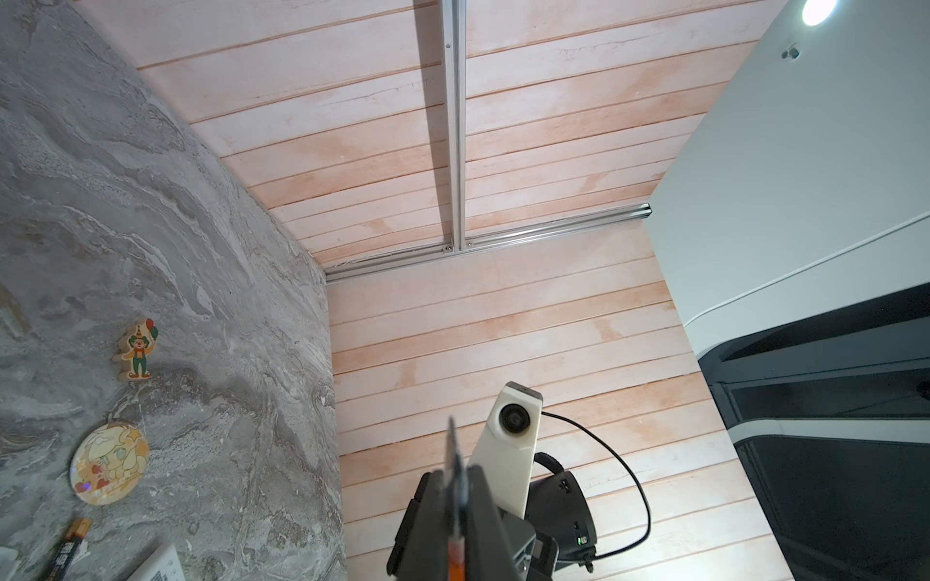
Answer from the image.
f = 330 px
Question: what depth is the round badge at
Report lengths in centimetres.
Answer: 26.1cm

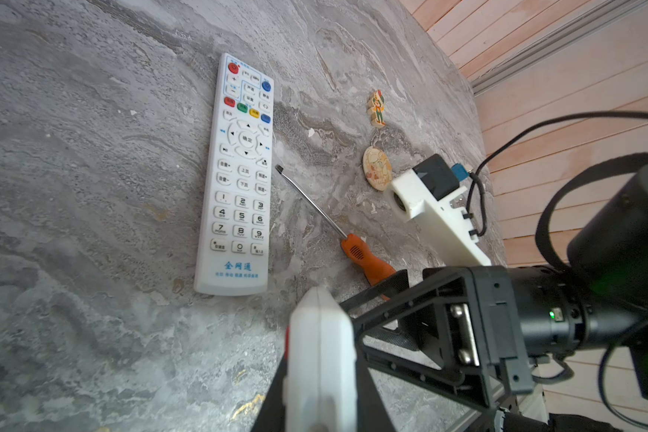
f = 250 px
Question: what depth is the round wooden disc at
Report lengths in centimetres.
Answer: 33.1cm

